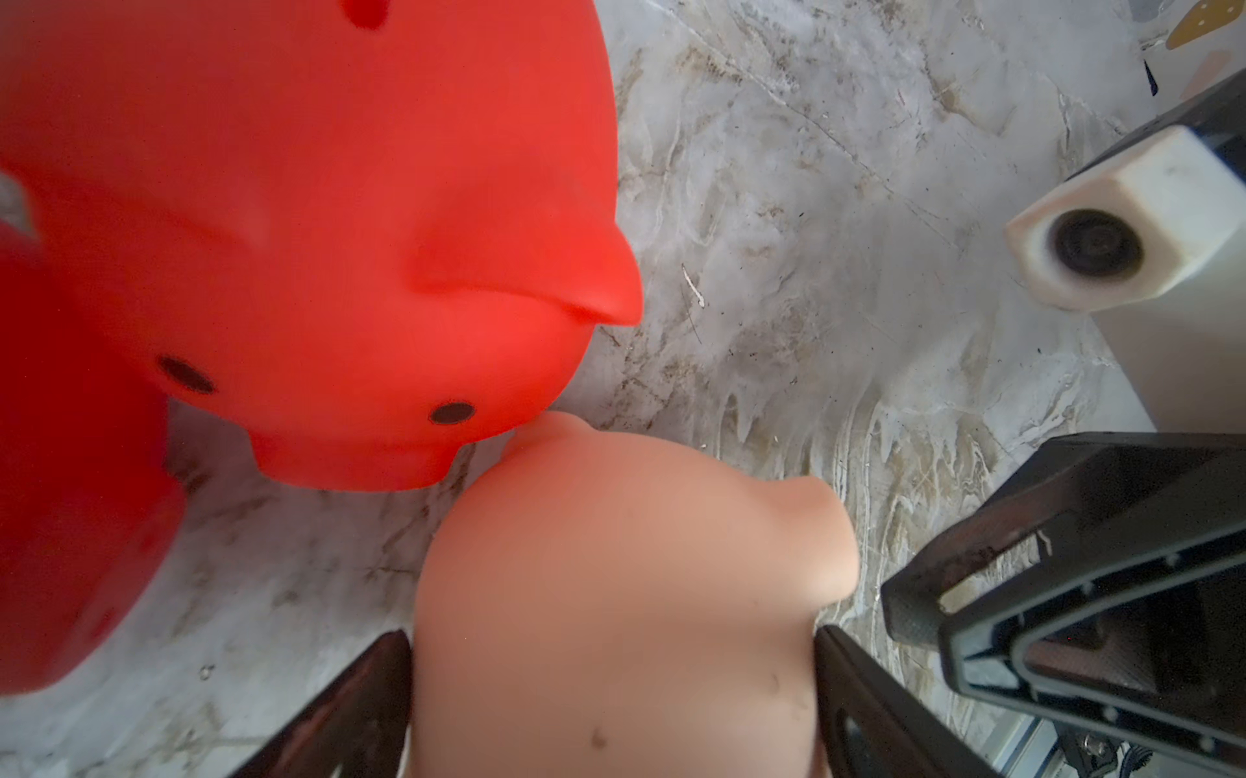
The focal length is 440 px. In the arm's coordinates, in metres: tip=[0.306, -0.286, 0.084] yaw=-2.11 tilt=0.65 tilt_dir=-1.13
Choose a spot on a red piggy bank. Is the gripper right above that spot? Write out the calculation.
Red piggy bank: at (322, 185)
Going straight down, the gripper lands at: (615, 652)
Gap right in the image ≈ -0.052 m
Gap up in the image ≈ 0.075 m
Image right, in the arm's axes = (cos(yaw), sin(yaw)) = (cos(-2.11), sin(-2.11)) = (-0.513, -0.858)
Image up, in the arm's axes = (-sin(yaw), cos(yaw)) = (0.858, -0.513)
Move = gap right · image right + gap up · image up = -0.052 · (-0.513, -0.858) + 0.075 · (0.858, -0.513) = (0.091, 0.006) m
Target = tip + move = (0.306, -0.286) + (0.091, 0.006) = (0.397, -0.280) m
Distance to move = √(0.091² + 0.006²) = 0.091 m
Lined up (within 0.02 m)? 0.091 ≥ 0.02, so no
